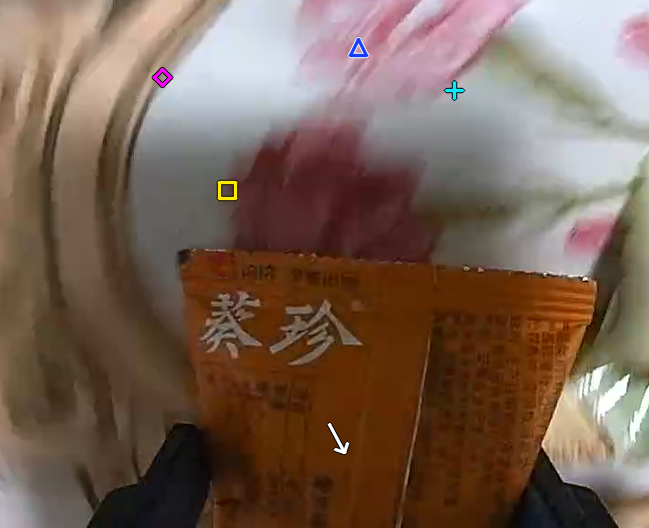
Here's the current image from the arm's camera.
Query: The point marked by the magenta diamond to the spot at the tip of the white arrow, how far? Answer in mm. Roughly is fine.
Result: 72 millimeters
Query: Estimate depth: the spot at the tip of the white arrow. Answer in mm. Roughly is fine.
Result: 87 millimeters
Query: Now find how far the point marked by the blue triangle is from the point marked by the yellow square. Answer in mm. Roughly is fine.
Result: 34 millimeters
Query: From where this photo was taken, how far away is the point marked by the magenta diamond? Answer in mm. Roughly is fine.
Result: 96 millimeters
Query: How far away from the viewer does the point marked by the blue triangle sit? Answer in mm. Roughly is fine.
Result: 93 millimeters
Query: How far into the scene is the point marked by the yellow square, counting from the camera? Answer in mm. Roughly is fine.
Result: 99 millimeters
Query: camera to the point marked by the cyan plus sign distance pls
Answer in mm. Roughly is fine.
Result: 93 millimeters
